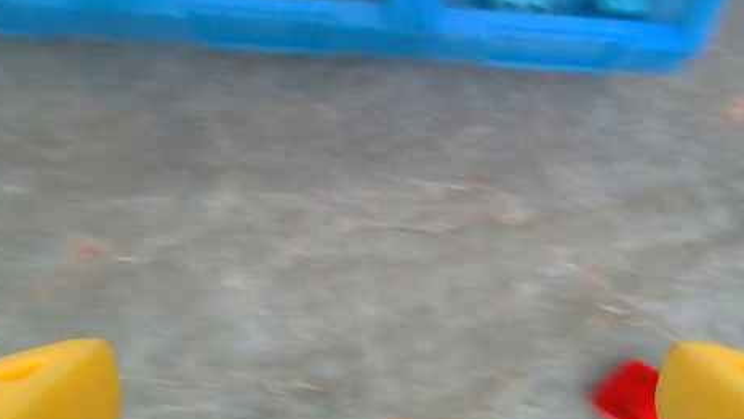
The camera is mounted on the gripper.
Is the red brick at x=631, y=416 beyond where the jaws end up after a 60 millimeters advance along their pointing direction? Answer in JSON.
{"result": true}
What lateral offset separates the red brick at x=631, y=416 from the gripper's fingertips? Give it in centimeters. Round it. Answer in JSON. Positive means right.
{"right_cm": 11}
